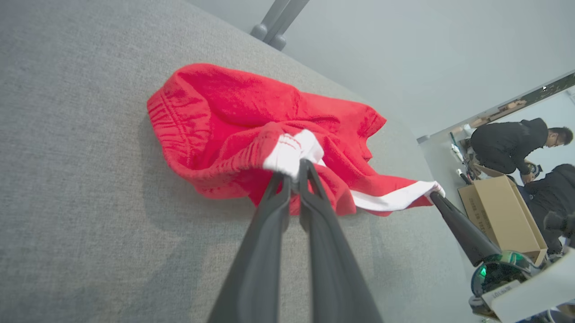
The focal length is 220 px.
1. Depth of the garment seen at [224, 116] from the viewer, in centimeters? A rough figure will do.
about 20cm
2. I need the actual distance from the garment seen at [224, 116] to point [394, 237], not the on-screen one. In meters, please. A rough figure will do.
about 0.34m
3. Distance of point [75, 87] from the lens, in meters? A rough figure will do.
about 0.16m
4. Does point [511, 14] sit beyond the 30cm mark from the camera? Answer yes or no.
yes
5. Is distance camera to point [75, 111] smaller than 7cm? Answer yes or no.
no
